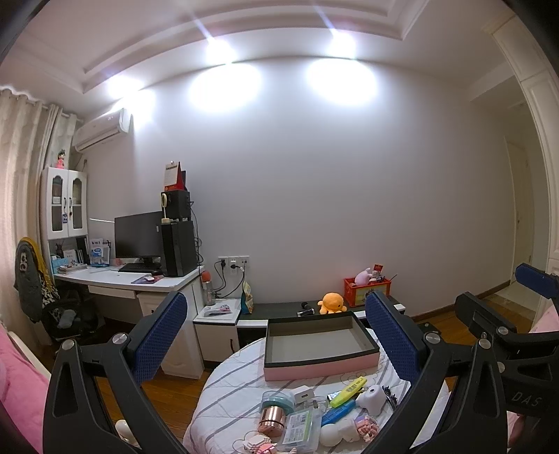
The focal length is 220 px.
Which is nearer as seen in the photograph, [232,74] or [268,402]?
[268,402]

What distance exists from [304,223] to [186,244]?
2.833 feet

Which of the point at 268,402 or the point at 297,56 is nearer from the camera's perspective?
the point at 268,402

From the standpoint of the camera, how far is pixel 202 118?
5.172 feet

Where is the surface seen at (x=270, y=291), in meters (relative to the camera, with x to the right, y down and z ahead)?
(-0.026, 0.479, 1.630)

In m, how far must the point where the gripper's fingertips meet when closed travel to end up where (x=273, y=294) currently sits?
1.571

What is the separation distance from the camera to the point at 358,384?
1.106 ft

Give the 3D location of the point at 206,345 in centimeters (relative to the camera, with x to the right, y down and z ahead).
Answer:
(-46.4, 79.5, 128.1)

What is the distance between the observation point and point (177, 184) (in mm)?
1356

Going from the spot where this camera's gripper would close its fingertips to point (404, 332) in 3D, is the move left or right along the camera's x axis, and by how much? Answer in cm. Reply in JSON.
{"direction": "right", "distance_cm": 5.2}

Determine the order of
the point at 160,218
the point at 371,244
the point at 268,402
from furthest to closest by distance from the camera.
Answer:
the point at 371,244 > the point at 160,218 > the point at 268,402

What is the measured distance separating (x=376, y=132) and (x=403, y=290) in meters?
1.374

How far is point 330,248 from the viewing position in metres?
1.595

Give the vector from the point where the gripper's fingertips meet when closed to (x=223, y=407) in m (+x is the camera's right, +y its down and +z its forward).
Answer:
(-0.103, 0.329, 0.188)

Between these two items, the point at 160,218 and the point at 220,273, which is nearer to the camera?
the point at 160,218

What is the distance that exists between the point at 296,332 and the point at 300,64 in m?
2.027

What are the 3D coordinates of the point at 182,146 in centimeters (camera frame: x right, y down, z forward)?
(-76.5, -69.5, 159.5)

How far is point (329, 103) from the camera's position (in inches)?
60.27

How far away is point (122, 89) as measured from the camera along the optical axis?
145.9 cm

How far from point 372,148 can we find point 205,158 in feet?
4.465

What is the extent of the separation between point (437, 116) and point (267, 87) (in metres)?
1.718

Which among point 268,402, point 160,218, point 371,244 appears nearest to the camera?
point 268,402

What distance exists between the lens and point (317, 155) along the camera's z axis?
5.121 feet

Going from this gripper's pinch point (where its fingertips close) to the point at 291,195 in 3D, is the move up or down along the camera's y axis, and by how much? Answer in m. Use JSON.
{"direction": "up", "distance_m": 0.293}

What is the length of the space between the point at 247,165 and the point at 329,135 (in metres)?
0.689

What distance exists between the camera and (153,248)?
146.6 centimetres

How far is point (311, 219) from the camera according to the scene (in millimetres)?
1587
